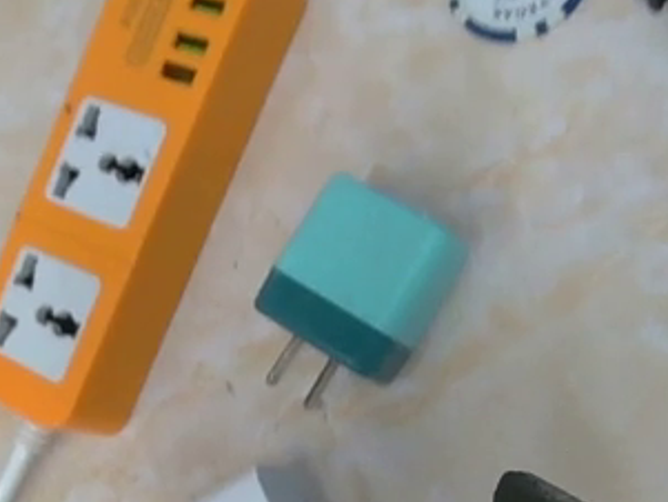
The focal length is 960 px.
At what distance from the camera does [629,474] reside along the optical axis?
25.0 centimetres

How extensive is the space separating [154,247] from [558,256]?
0.376 feet

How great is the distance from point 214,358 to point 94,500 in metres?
0.062

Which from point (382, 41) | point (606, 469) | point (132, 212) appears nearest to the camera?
point (606, 469)

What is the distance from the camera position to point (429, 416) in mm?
270

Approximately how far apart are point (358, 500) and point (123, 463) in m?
0.080

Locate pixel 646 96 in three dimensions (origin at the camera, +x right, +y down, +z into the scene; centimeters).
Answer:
(8.3, -4.0, 27.3)

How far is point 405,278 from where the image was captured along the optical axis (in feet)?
0.834

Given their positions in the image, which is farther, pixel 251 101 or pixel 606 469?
pixel 251 101

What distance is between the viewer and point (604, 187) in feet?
0.888

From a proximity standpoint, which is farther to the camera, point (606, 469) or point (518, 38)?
point (518, 38)

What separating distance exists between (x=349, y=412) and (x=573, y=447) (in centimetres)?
6.3

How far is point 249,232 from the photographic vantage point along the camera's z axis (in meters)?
0.303

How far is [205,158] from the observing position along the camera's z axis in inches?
11.48

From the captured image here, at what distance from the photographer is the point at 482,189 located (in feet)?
0.924

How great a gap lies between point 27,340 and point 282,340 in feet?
0.256

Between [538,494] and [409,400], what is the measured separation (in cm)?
14.2

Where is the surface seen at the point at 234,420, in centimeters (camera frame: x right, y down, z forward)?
(-3.1, 5.2, 28.9)

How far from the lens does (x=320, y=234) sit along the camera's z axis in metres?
0.266

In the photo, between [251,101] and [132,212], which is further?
[251,101]

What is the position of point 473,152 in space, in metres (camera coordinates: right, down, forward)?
(0.039, -0.027, 0.285)

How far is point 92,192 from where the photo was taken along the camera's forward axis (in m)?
0.289

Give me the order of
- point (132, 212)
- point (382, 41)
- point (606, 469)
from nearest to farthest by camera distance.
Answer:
point (606, 469) < point (132, 212) < point (382, 41)
